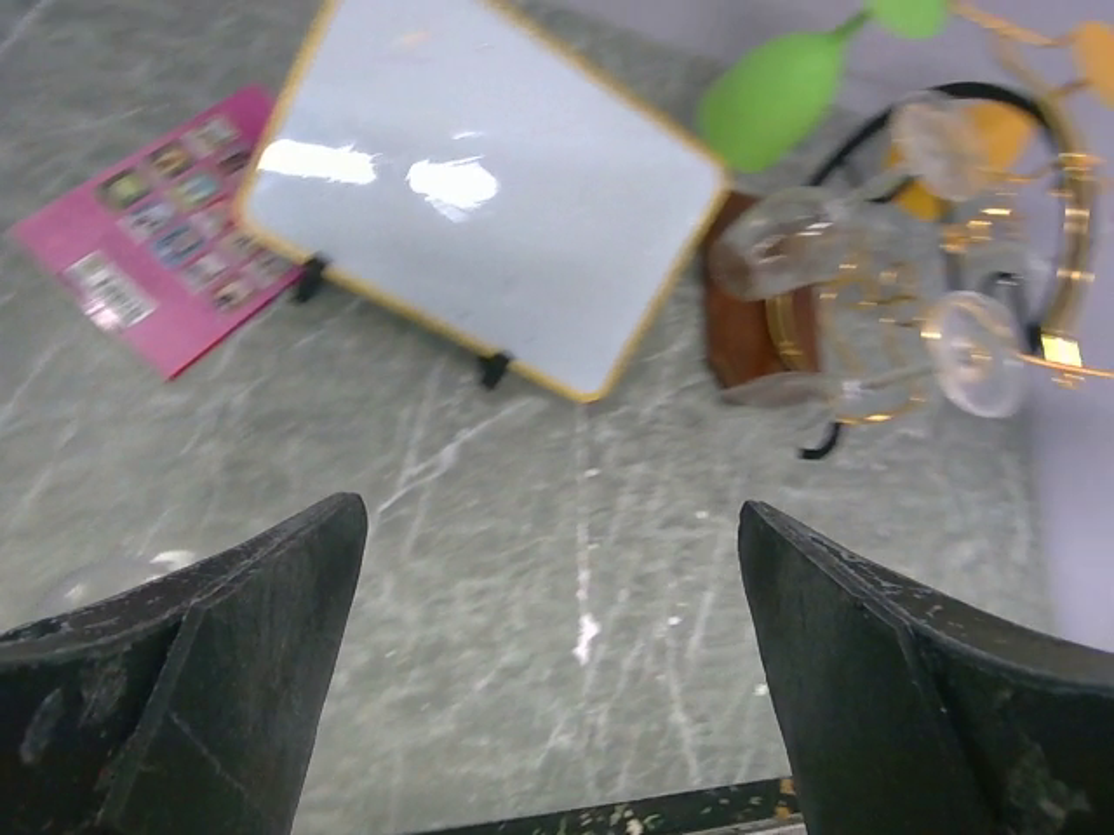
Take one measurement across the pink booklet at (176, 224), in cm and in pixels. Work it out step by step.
True size ≈ 13.7 cm
Endpoints: (135, 155), (238, 326)
Apparent size = √((238 − 135)² + (326 − 155)²) = 200 px
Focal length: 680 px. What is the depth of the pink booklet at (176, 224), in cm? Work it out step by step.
Depth = focal length × true size / apparent size = 680 × 13.7 / 200 = 46.6 cm
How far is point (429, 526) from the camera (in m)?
0.503
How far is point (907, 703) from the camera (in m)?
0.077
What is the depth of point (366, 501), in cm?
48.8
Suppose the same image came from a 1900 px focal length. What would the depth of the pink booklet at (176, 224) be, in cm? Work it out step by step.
Depth = focal length × true size / apparent size = 1900 × 13.7 / 200 = 130.2 cm
